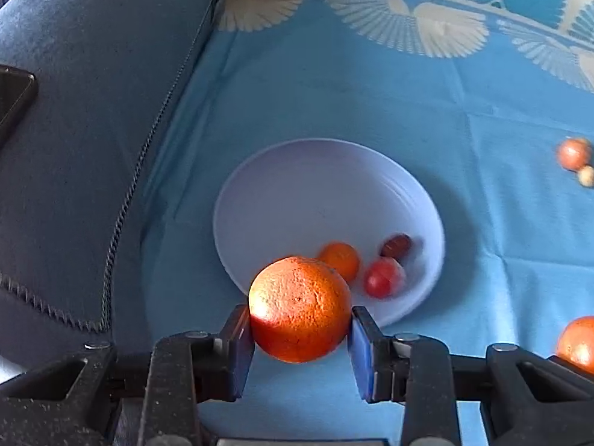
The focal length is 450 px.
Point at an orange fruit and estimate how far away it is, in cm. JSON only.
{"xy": [297, 299], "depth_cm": 13.9}
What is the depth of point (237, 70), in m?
0.530
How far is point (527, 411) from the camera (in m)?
0.067
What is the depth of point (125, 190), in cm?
34.2
